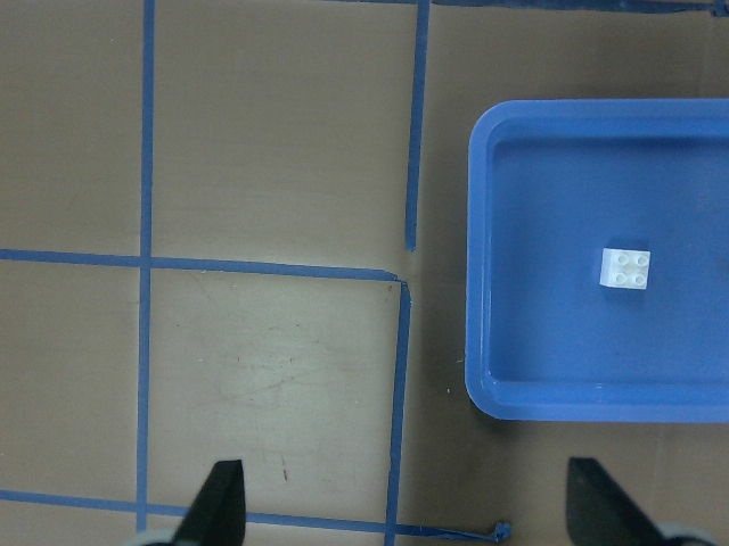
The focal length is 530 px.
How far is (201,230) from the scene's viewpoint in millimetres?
480

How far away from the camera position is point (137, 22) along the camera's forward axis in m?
0.465

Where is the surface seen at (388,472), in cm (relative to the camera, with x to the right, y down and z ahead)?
(2.0, 18.4, 49.2)

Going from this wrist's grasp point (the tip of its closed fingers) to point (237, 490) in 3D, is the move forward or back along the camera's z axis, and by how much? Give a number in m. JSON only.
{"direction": "back", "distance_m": 0.023}

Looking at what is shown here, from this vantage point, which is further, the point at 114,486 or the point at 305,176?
the point at 114,486

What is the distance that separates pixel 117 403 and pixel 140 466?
65mm

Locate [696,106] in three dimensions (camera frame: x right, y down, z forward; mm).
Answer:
(260, -134, 416)

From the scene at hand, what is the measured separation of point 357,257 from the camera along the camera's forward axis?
1.558 feet

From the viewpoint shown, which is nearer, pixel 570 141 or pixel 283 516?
pixel 570 141

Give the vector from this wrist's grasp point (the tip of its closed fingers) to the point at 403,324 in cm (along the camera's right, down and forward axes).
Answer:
(2.0, -1.3, 31.8)

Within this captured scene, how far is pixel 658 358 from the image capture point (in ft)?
1.532

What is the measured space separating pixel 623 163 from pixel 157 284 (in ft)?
1.403

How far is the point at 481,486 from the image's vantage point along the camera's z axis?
0.488 meters

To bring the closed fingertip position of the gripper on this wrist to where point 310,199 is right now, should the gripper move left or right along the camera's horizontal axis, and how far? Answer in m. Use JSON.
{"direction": "left", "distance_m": 0.063}

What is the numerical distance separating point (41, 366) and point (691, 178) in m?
0.613

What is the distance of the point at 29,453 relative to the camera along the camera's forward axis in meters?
0.509

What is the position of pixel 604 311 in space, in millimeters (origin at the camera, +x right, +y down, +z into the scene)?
(209, 32, 466)

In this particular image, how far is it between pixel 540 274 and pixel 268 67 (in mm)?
301

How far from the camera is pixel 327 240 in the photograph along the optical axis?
475 mm

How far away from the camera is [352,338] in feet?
1.581

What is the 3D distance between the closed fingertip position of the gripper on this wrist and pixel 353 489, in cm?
36.6

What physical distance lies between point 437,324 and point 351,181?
150 millimetres

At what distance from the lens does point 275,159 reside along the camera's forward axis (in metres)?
0.471

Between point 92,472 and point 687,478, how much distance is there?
1.823ft
